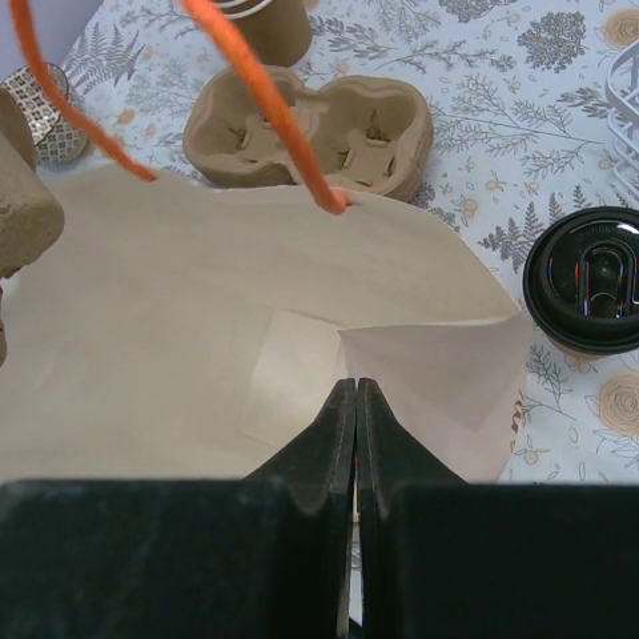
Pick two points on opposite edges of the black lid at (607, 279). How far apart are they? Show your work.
True size ≈ 8.5 cm
Opposite edges: (607, 207), (607, 353)
Size in the image = 353 - 207 = 146 px
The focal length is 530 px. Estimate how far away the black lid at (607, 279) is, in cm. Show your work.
Depth = focal length · true size / size in the image = 530 · 8.5 / 146 = 30.9 cm
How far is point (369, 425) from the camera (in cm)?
10.9
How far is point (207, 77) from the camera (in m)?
0.561
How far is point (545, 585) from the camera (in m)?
0.030
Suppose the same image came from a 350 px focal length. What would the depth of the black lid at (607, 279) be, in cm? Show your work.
Depth = focal length · true size / size in the image = 350 · 8.5 / 146 = 20.4 cm
